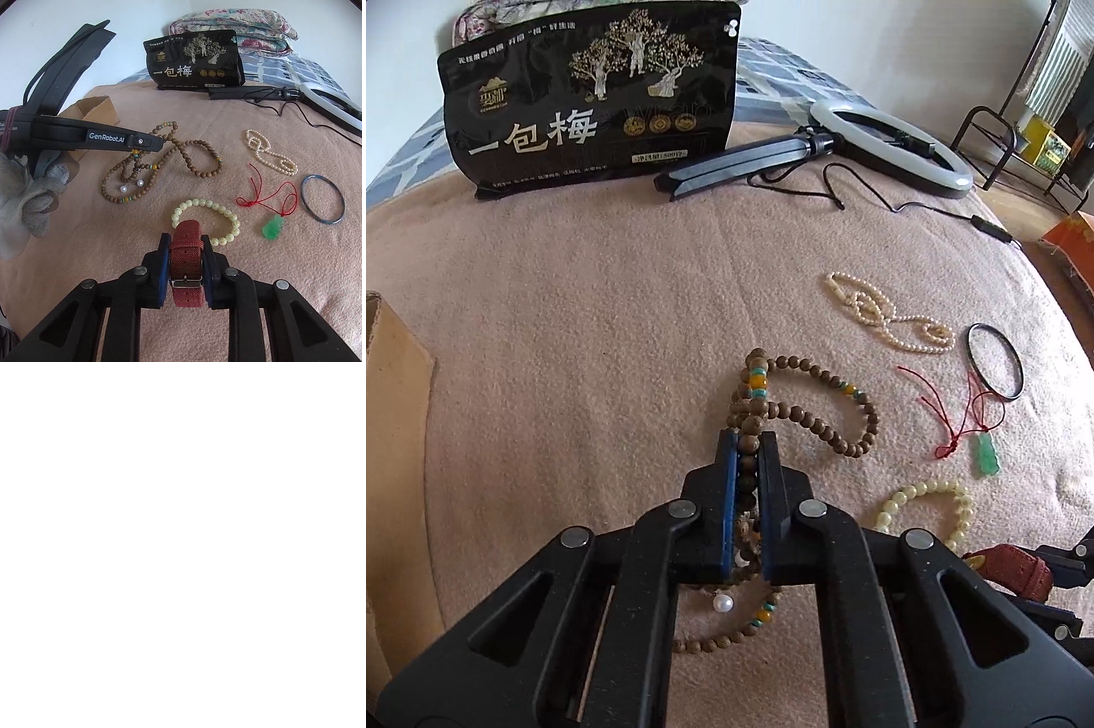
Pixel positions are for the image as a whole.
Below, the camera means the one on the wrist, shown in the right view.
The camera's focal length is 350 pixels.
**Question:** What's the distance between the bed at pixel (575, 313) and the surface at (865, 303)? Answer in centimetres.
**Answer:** They're about 18.3 centimetres apart.

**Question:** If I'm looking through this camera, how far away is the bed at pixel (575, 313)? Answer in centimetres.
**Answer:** Looks like 18.3 centimetres.

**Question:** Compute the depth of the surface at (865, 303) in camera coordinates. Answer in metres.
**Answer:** Maybe 0.217 metres.

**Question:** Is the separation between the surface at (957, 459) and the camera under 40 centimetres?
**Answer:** Yep.

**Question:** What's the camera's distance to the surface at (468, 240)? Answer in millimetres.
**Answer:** 201 millimetres from the camera.

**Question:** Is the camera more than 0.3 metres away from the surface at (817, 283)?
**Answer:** Nope.

